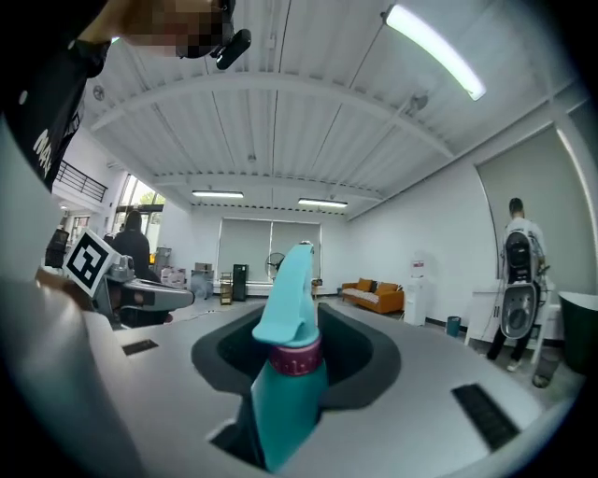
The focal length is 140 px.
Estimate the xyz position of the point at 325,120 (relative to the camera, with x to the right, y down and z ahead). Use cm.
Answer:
(33.2, -145.8, 147.3)

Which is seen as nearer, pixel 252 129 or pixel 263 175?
pixel 252 129

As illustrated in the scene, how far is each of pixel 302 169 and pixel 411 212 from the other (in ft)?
7.937

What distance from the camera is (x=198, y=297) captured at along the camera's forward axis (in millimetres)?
3255

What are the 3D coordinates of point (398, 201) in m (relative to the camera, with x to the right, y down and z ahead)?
(2.287, -0.810, 2.815)

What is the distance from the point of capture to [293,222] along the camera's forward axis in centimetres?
482.4

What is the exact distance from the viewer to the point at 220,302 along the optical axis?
308.9 cm

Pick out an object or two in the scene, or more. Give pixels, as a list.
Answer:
- bottle [289, 368]

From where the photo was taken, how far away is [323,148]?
1977mm

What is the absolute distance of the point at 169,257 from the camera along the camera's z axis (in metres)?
3.609

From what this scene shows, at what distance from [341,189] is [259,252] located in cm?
307.7

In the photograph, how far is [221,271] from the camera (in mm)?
4075

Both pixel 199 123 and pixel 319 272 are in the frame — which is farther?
pixel 319 272

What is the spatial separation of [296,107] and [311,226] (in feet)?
12.615

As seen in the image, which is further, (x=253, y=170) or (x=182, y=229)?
(x=182, y=229)

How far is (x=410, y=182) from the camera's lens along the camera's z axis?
226.4 centimetres

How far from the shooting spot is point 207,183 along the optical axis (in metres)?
2.571

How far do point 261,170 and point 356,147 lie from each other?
175.0cm
